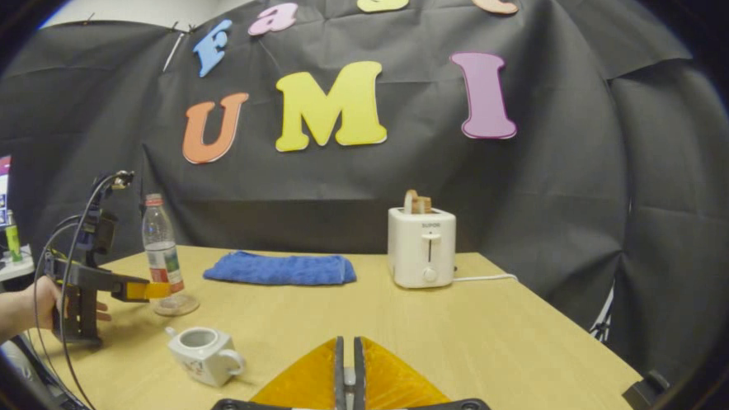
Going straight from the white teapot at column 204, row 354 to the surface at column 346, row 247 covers 0.608 m.
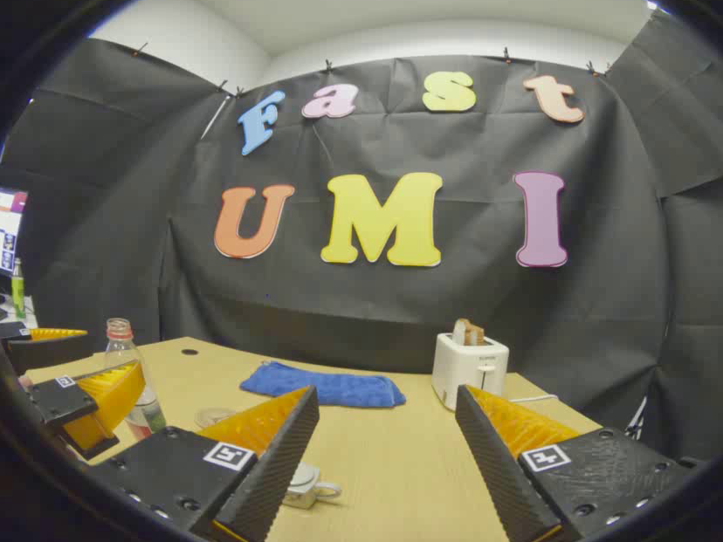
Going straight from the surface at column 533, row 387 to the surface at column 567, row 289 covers 0.320 m.
